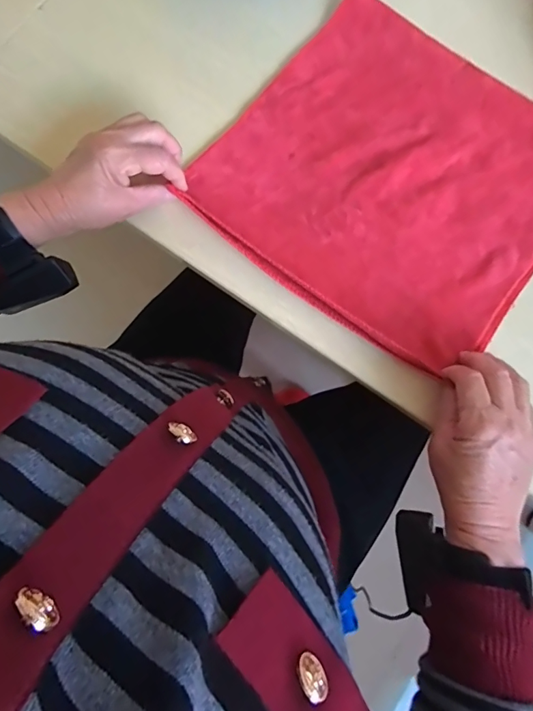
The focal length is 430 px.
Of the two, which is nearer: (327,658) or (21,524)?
(21,524)

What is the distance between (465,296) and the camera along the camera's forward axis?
39.0 centimetres

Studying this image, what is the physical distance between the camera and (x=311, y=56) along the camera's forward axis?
420 mm

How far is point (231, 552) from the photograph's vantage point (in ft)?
0.664

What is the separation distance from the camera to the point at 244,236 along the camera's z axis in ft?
1.309

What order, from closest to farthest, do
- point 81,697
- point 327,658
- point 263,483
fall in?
1. point 81,697
2. point 327,658
3. point 263,483

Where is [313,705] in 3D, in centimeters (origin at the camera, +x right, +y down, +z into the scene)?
(1.9, 13.7, 18.3)

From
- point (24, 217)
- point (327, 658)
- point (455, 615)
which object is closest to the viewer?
point (327, 658)

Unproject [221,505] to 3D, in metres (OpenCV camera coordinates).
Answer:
(-0.021, 0.070, 0.215)

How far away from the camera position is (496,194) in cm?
40.3

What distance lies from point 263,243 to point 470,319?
0.665ft

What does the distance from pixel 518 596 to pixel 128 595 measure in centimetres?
25.8

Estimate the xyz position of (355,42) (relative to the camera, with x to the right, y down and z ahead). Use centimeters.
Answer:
(9.2, -32.4, 41.7)

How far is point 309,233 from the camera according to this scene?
40.0 centimetres

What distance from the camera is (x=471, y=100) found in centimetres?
41.0

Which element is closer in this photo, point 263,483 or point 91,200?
point 263,483

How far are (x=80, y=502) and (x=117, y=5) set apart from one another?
1.625ft

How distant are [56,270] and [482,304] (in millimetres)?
379

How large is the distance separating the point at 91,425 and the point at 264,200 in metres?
0.274

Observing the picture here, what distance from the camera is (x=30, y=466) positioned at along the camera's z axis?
19.0 cm

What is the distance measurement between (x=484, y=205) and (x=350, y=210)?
131mm

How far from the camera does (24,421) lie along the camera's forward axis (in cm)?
20.2

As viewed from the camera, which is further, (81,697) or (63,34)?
(63,34)
